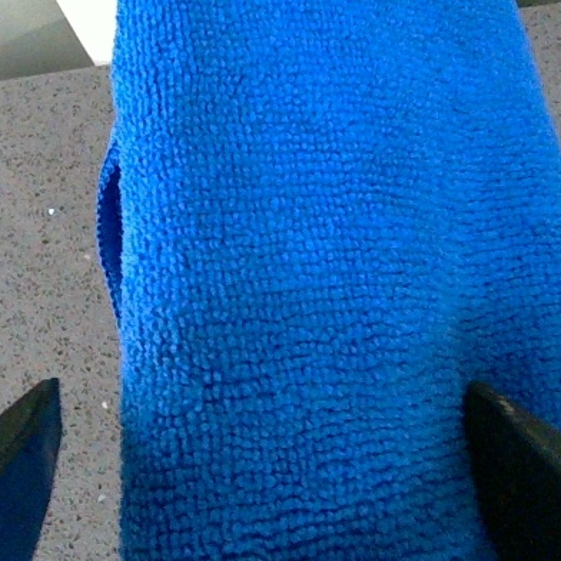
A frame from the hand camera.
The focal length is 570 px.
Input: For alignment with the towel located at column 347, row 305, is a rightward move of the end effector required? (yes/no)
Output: yes
